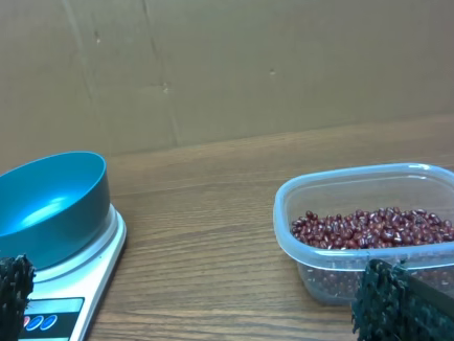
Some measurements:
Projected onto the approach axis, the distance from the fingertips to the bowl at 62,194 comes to 0.31 m.
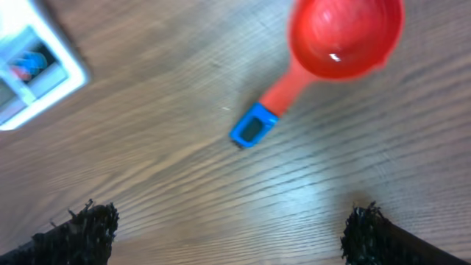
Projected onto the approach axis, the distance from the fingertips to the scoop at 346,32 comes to 0.11 m.
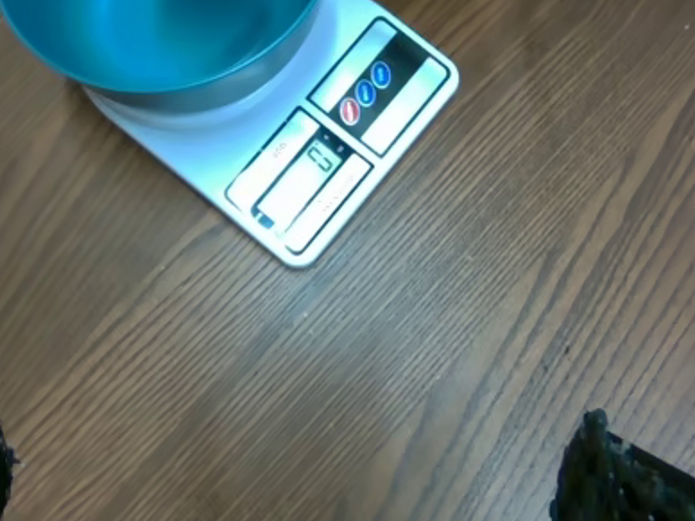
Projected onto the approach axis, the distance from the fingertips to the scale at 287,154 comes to 0.25 m.
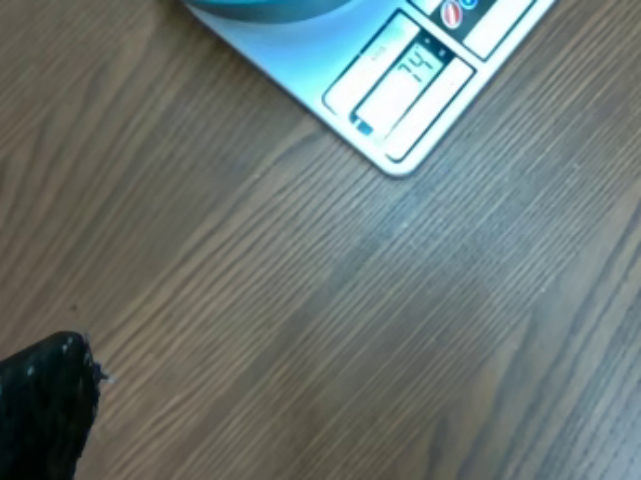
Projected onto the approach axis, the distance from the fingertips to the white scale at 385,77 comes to 0.24 m.
